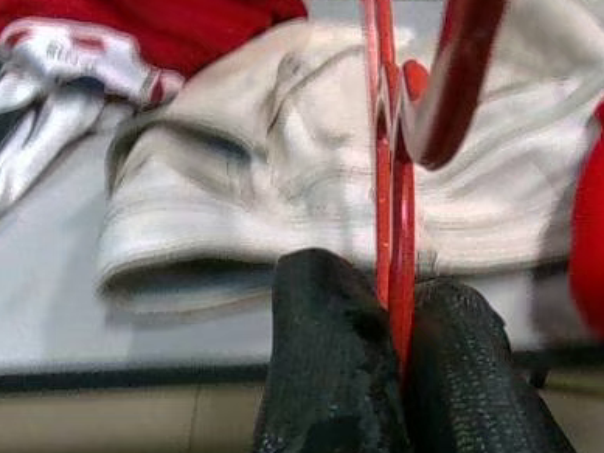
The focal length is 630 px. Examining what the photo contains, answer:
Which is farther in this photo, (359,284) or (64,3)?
(64,3)

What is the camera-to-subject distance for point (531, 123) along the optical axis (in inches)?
13.04

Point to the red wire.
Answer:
(382, 110)

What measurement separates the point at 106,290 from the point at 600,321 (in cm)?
18.5

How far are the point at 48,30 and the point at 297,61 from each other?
0.531 feet

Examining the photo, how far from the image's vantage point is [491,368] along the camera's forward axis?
0.066 metres

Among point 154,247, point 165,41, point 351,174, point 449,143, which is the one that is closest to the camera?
point 449,143

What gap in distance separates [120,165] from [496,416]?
0.266 m

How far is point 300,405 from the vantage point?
0.061m

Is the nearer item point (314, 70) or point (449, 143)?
point (449, 143)

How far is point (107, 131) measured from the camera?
1.294 ft

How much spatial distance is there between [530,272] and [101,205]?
0.215 m

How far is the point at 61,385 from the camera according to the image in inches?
9.54

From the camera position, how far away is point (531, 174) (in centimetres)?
31.1

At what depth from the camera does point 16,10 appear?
17.03 inches

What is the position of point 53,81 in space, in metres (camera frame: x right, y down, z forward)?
(-0.149, -0.087, 0.390)

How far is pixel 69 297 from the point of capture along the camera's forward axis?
0.896ft

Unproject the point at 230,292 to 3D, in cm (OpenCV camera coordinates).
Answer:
(-2.7, 2.6, 24.7)
